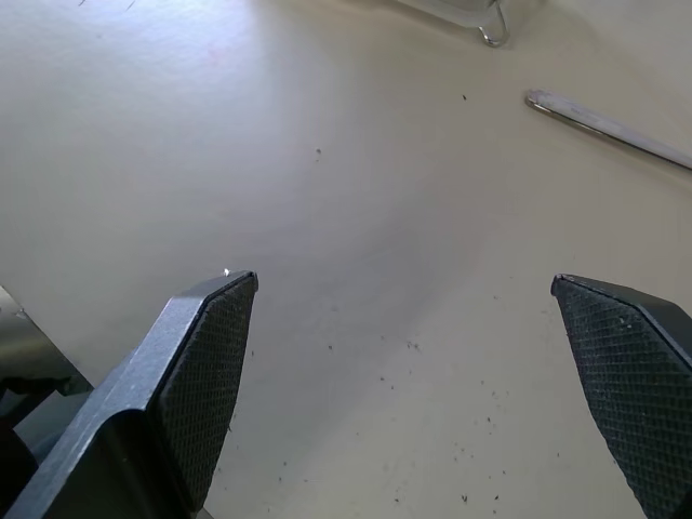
Please tell me the depth of pixel (204, 395) as seen from the camera. [inches]
2.8
distance camera pixel (376, 474)
[inches]
5.3
What's the depth of pixel (277, 496) in this frame? [inches]
5.1
Give the depth of pixel (315, 138) relative to the camera. [inches]
8.0
